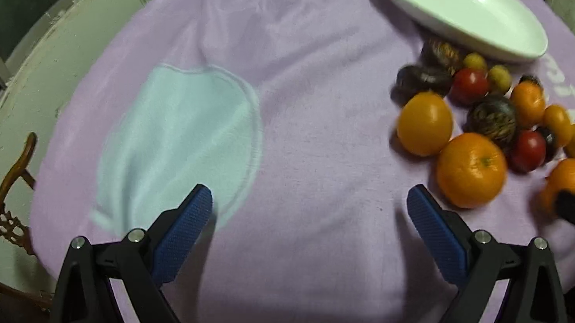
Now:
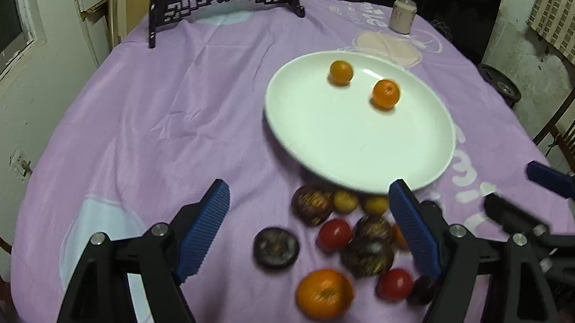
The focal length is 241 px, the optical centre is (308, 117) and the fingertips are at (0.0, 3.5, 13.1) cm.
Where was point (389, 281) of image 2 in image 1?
[519, 144]
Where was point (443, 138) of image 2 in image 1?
[534, 34]
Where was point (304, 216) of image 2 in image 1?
[440, 65]
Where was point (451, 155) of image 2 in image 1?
[545, 46]
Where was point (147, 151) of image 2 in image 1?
[240, 22]
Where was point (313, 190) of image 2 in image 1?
[443, 43]
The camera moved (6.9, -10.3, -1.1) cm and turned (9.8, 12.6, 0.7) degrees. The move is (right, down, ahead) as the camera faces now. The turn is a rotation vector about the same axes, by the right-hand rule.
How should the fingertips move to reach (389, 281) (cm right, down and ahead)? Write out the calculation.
Same point in image 1: (519, 144)
Lens distortion: too large to triangulate
Depth ≈ 15.7 cm
Right of the camera ≈ 6.8 cm
Down from the camera ≈ 13.7 cm
Offset = (right, down, depth) - fingertips = (6.8, 13.7, 15.7) - (0.0, 3.5, 13.1) = (6.8, 10.2, 2.6) cm
Is that point where the fingertips would close? no
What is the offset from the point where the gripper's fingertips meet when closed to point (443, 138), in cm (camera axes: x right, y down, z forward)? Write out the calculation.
Same point in image 1: (534, 34)
Lens distortion: too large to triangulate
Depth ≈ 28.7 cm
Right of the camera ≈ 18.3 cm
Down from the camera ≈ 2.9 cm
Offset = (right, down, depth) - fingertips = (18.3, 2.9, 28.7) - (0.0, 3.5, 13.1) = (18.3, -0.6, 15.6) cm
Is that point where the fingertips would close? no
